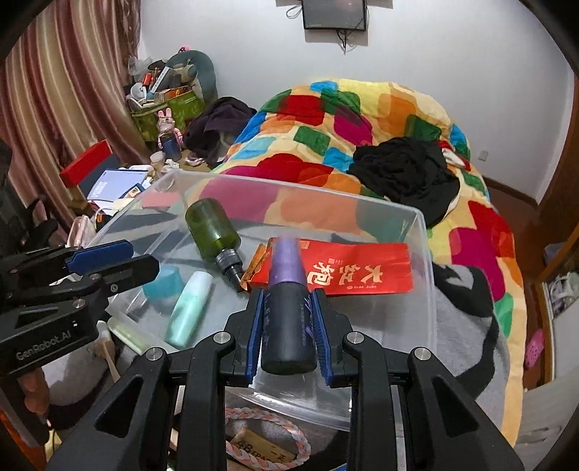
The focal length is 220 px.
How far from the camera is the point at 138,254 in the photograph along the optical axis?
0.197 meters

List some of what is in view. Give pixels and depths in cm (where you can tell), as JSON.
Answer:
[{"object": "green bottle", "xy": [212, 228], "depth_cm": 19.7}, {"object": "mint tube", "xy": [190, 308], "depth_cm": 16.9}, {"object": "clear plastic bin", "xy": [423, 253]}, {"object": "red packet", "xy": [362, 270], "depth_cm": 15.5}, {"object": "purple-and-black bottle", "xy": [287, 300], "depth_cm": 10.6}, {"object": "braided cord", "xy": [267, 427]}]

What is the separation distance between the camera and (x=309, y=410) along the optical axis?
12.1 centimetres

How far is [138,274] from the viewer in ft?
0.389

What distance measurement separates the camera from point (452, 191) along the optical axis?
1.420 ft

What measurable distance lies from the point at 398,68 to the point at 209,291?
165.5cm

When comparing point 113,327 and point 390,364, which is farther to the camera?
point 113,327

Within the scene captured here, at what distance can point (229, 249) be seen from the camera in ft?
0.646

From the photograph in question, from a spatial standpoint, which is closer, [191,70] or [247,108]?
[247,108]

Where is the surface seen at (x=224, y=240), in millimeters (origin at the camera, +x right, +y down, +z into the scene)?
(-53, 0, 195)

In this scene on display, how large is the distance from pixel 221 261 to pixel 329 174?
0.344 meters

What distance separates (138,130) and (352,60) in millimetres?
1724

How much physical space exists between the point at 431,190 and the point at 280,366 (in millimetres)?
575

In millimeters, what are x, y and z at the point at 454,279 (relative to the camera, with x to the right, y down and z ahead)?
(168, 39, 171)

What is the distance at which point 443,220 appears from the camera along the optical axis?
1.358 feet

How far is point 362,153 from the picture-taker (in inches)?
22.73

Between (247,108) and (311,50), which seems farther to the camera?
(311,50)

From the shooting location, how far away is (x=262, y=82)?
1.365m
